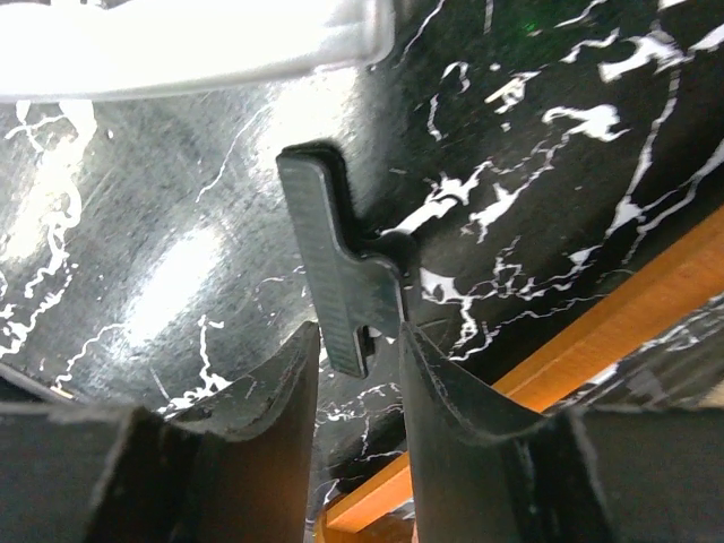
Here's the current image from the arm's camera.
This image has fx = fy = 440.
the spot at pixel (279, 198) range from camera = 6.3in
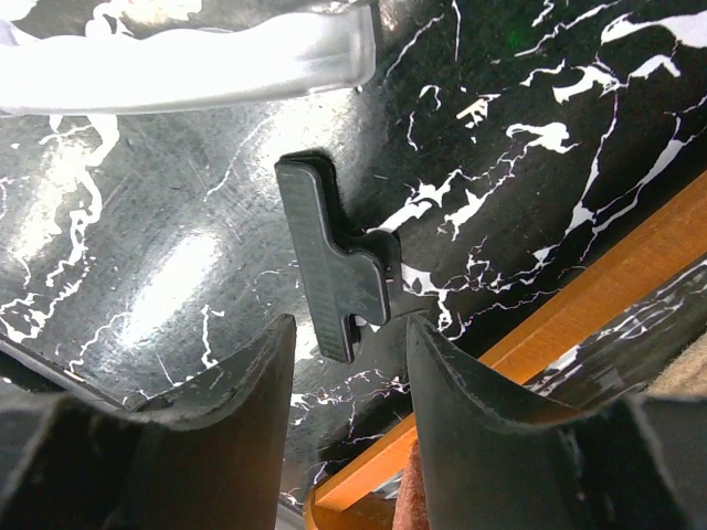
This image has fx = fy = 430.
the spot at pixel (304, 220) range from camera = 6.7in
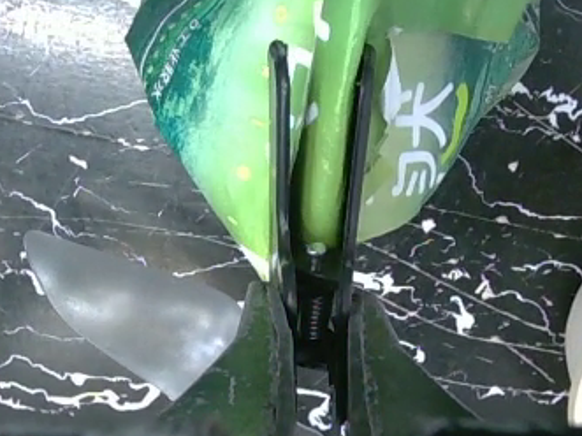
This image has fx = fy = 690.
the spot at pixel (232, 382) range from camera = 3.7in
